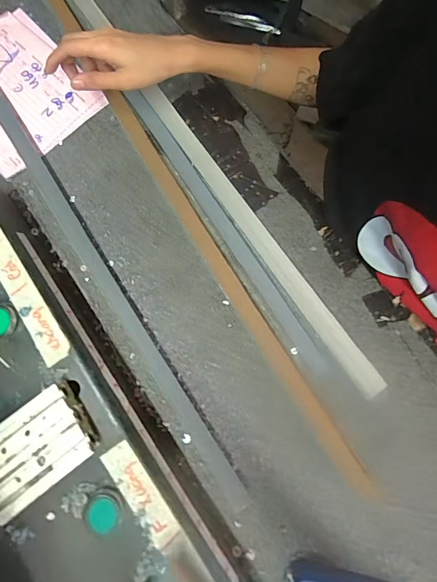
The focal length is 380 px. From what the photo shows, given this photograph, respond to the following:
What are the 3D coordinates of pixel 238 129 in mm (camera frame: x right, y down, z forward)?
(24, -208, 444)

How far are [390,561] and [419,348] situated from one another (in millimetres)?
187

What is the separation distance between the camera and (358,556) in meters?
0.436

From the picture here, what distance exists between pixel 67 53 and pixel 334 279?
371mm

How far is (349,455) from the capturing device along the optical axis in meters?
0.441

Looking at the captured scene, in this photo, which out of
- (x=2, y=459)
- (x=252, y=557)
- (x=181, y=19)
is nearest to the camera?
(x=2, y=459)

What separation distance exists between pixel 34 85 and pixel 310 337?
1.468ft

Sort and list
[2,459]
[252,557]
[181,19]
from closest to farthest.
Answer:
[2,459] → [252,557] → [181,19]

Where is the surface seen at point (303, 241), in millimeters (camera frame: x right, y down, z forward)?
(92, -68, 446)

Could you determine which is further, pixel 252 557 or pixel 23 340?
pixel 252 557

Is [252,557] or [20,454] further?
[252,557]

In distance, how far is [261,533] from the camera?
0.431m

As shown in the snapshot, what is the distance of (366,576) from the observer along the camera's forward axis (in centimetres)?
43.3

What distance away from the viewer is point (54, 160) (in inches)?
16.53

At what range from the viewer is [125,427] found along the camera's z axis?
0.352 metres

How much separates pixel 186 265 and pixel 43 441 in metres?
0.209

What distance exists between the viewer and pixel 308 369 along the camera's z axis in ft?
1.438

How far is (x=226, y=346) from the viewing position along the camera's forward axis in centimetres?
43.5

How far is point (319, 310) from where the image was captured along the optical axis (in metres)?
0.435

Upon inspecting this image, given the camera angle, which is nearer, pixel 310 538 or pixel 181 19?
pixel 310 538

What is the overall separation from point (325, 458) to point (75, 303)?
0.295m

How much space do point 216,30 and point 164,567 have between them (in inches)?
58.16

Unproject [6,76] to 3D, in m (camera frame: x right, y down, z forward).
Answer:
(-0.275, -0.280, 0.413)
